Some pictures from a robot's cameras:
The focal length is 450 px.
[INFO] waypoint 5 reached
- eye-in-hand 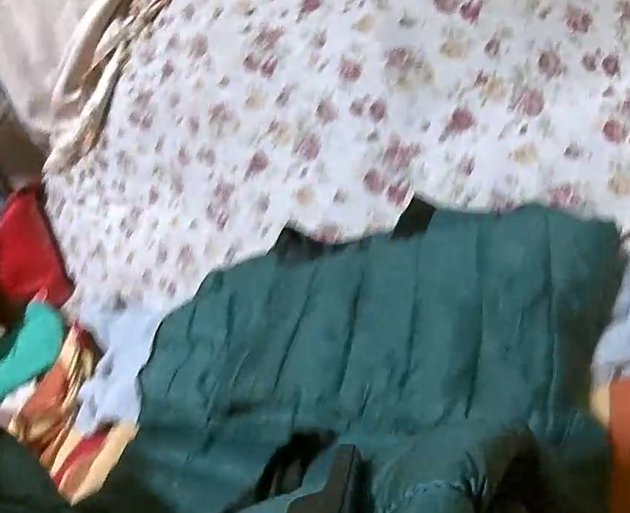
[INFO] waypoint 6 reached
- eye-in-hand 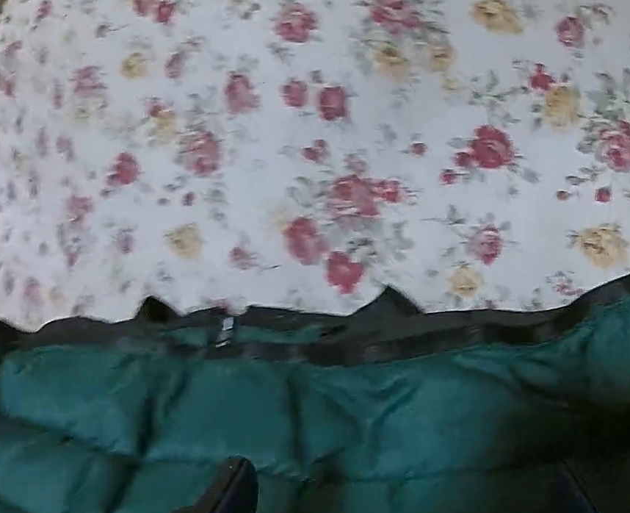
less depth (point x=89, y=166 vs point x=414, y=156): point x=414, y=156
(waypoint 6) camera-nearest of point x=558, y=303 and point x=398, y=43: point x=558, y=303
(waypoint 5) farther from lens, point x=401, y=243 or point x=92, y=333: point x=92, y=333
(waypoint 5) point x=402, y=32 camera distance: 45.5cm
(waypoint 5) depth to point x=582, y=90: 38.6cm
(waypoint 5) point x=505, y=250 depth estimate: 30.5cm
